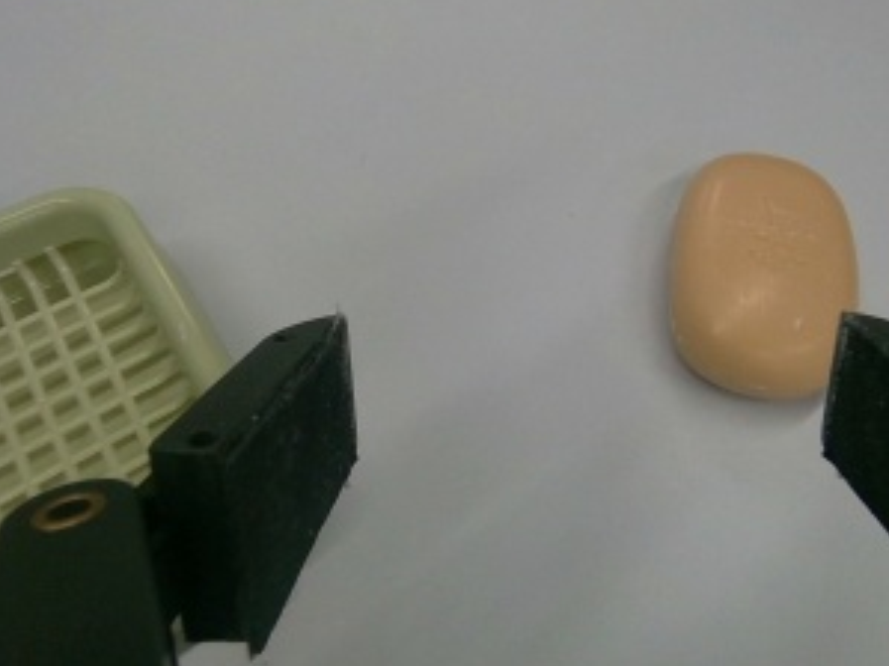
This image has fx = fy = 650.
Prompt: Let's figure out how wide the soap bar is.
Response: The span of the soap bar from edge to edge is 5.7 cm.

Prompt: Camera distance of the soap bar?
Response: The z-distance from the camera to the soap bar is 18.8 cm.

